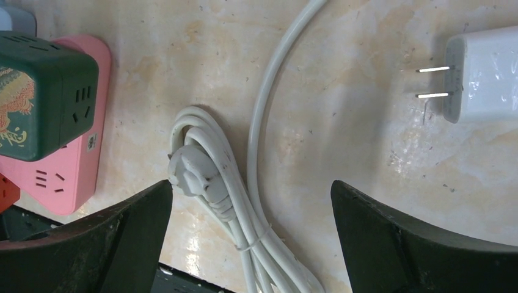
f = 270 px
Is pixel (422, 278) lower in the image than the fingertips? Yes.
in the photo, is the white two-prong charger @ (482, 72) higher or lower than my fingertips In the photo, the white two-prong charger @ (482, 72) appears higher than the fingertips.
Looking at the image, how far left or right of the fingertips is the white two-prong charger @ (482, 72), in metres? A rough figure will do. Best guess: 0.10 m to the right.
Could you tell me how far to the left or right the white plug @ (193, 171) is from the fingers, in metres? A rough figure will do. I'd say 0.04 m to the left.
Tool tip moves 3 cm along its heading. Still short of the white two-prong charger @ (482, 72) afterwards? no
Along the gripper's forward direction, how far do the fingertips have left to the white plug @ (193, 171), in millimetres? 16 mm in the pointing direction.
